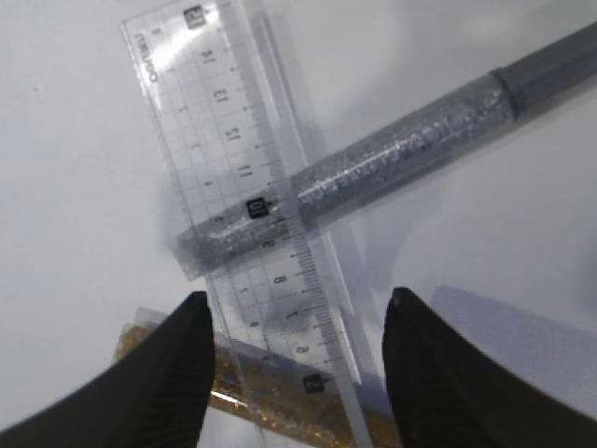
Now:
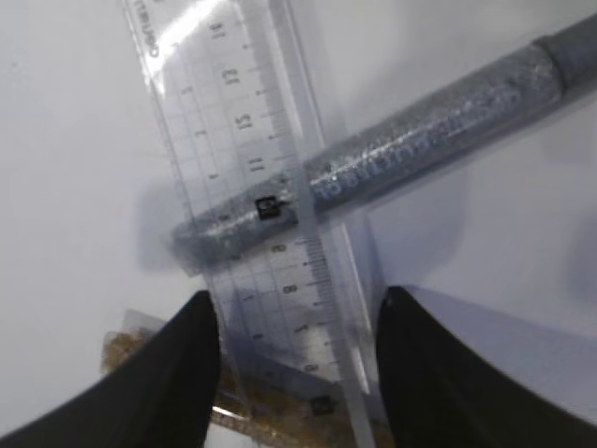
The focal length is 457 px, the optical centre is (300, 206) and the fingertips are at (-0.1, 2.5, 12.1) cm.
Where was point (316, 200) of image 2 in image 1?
[301, 203]
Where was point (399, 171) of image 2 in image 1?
[376, 180]
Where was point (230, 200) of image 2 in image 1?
[224, 204]
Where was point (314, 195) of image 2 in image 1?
[300, 200]
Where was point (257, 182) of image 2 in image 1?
[247, 188]
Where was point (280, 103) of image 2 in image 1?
[264, 116]
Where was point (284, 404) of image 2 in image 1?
[279, 384]
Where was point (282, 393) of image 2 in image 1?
[277, 374]
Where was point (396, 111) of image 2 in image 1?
[373, 129]
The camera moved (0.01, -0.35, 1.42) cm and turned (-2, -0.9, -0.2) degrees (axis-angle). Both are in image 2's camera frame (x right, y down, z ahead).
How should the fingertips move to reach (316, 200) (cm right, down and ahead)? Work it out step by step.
In image 1: (301, 203)
Lens distortion: small
Without the rotation = (301, 203) rotated by (2, 0.9, 0.2) degrees = (308, 187)
Parallax in y = 187 - 200 = -13 px
Pixels from centre = 187 - 206 = -19 px
Depth = (focal length × move down - pixels from centre × move ahead) / parallax = (457 × (-0.35) - (-19) × 1.42) / (-13) = (-159.95 - (-26.98)) / (-13) = -132.97 / (-13) = 10.2 cm
Right of the camera = (x - centre x) × depth / focal length = (316 - 300) × 10.2 / 457 = 0.4 cm
Down from the camera = (y - centre y) × depth / focal length = (200 - 206) × 10.2 / 457 = -0.1 cm
Offset = (right, down, depth) - fingertips = (0.4, -0.1, 10.2) - (-0.1, 2.5, 12.1) = (0.5, -2.6, -1.9) cm
If I closed now, would that point be between the fingertips? no
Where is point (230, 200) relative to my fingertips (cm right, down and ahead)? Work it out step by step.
In image 1: (224, 204)
Lens distortion: small
Without the rotation = (224, 204) rotated by (2, 0.9, 0.2) degrees = (231, 188)
Parallax in y = 188 - 200 = -12 px
Pixels from centre = 188 - 206 = -18 px
Depth = (focal length × move down - pixels from centre × move ahead) / parallax = (457 × (-0.35) - (-18) × 1.42) / (-12) = (-159.95 - (-25.56)) / (-12) = -134.39 / (-12) = 11.2 cm
Right of the camera = (x - centre x) × depth / focal length = (230 - 300) × 11.2 / 457 = -1.7 cm
Down from the camera = (y - centre y) × depth / focal length = (200 - 206) × 11.2 / 457 = -0.1 cm
Offset = (right, down, depth) - fingertips = (-1.7, -0.1, 11.2) - (-0.1, 2.5, 12.1) = (-1.6, -2.6, -0.9) cm
If I closed now, would that point be between the fingertips? no
